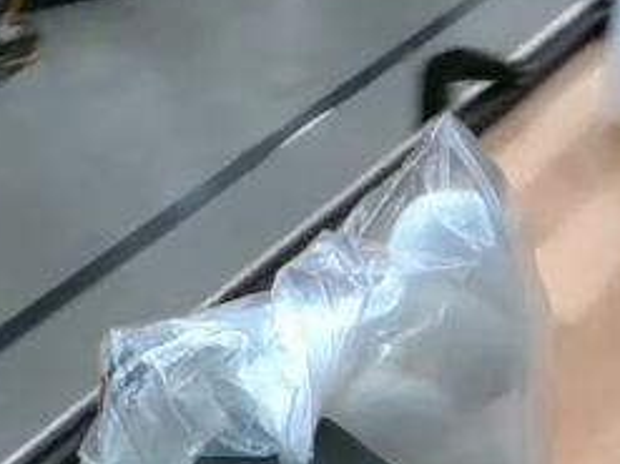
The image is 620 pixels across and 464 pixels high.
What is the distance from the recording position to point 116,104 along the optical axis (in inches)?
99.26

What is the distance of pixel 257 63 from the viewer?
8.572 feet

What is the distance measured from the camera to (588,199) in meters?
0.536

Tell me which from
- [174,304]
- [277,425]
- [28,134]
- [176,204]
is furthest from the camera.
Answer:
[28,134]

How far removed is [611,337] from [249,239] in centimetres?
150.8

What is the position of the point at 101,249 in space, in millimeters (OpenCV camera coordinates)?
(-512, 42, 1947)

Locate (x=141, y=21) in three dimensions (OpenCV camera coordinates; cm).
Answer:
(-62.0, -76.4, 297.9)

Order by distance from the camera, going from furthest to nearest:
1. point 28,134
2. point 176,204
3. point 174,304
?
point 28,134 → point 176,204 → point 174,304

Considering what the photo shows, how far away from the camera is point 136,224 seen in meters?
2.009

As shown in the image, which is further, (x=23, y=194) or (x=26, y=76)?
(x=26, y=76)

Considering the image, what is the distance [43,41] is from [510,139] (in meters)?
2.668

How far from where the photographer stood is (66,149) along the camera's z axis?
2333 mm

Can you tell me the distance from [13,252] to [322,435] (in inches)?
79.38

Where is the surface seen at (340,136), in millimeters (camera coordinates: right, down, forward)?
(70, -250, 2227)

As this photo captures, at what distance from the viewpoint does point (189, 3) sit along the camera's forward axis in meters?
3.052

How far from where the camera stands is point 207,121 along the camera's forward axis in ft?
7.801

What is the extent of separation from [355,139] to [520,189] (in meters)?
1.681

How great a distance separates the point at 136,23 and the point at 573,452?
111.13 inches

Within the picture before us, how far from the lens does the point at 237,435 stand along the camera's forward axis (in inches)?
3.81

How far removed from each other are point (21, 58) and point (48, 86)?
0.803 feet

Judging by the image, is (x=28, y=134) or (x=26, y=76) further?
(x=26, y=76)

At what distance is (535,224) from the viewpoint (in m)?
0.520

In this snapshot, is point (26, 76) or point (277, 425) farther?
point (26, 76)
